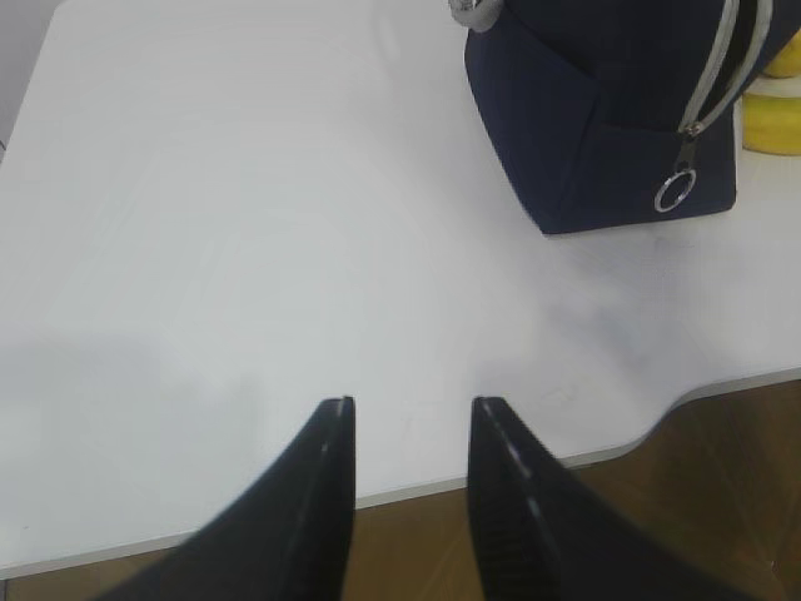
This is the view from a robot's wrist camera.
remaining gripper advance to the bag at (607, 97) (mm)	243
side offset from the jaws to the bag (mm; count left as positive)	-105
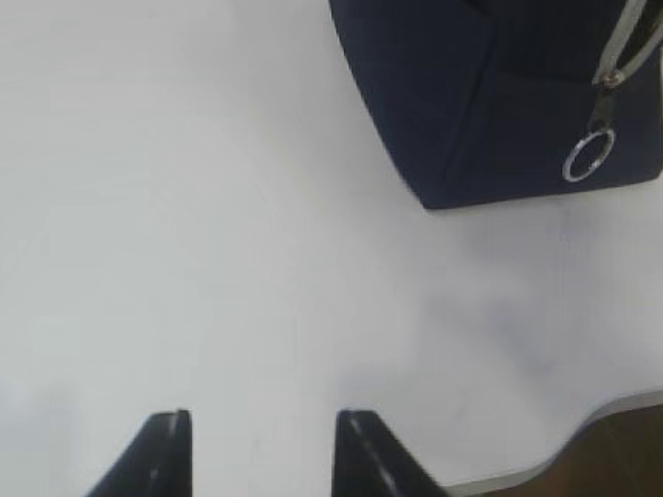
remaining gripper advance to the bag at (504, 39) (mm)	244
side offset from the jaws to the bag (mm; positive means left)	-106
